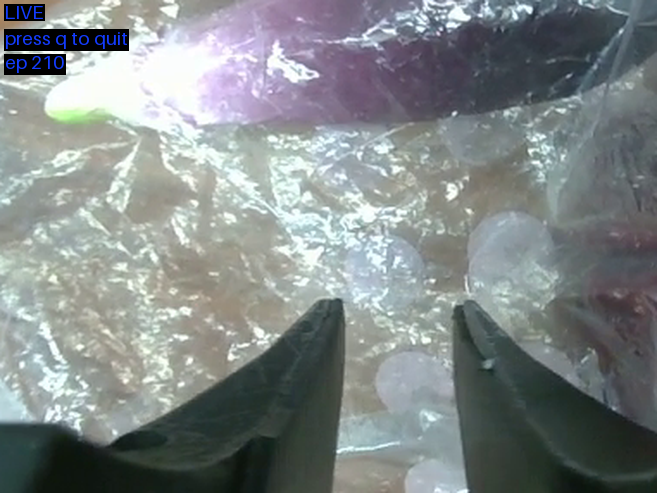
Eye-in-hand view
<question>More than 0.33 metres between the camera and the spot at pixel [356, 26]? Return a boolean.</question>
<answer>false</answer>
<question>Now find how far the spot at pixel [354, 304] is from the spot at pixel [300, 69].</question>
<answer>0.083 metres</answer>
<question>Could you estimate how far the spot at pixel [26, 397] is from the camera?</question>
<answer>0.271 metres</answer>
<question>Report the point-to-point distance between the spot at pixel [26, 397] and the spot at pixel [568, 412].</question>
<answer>0.241 metres</answer>
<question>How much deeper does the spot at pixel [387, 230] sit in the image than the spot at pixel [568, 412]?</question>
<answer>0.127 metres</answer>
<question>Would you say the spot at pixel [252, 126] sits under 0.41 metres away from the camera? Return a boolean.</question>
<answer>true</answer>
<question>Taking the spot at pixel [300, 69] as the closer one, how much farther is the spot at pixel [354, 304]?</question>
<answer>0.053 metres</answer>
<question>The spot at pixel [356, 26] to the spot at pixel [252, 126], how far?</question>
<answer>0.046 metres</answer>
